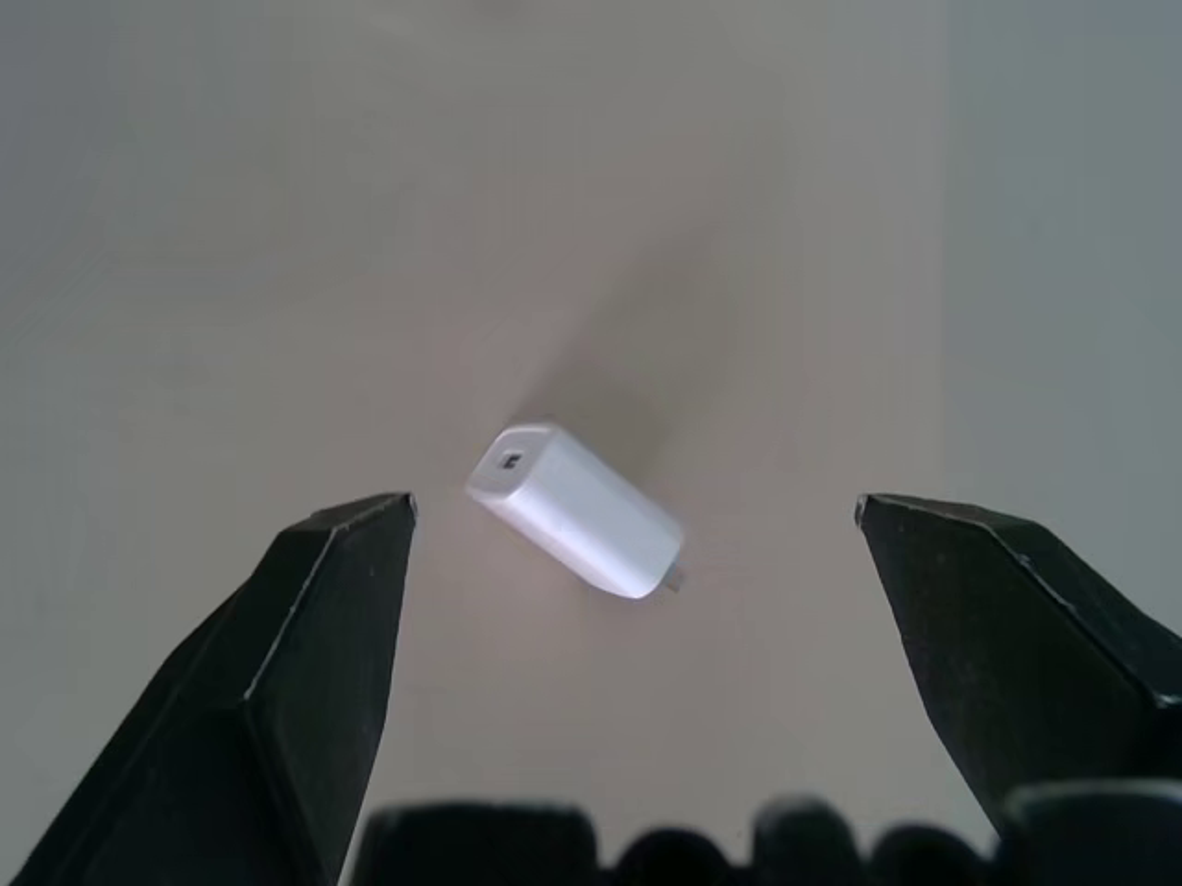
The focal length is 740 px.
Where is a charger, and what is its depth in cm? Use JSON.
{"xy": [575, 512], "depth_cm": 20.9}
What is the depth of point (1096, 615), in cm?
6.4
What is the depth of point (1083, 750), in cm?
6.3
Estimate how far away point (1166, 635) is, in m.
0.06
